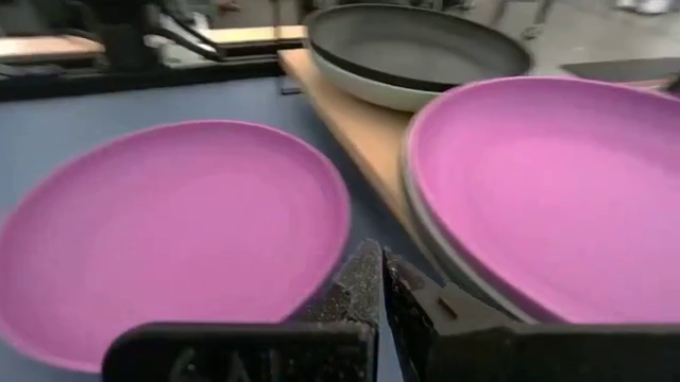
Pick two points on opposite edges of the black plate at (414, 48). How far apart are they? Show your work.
Real size ~ 18.4 cm
Opposite edges: (307, 30), (530, 67)
Size in the image = sqrt((530 - 307)**2 + (67 - 30)**2) = 226 px
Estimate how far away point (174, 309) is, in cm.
17.8
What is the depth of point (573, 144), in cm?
20.6
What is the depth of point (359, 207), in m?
0.251
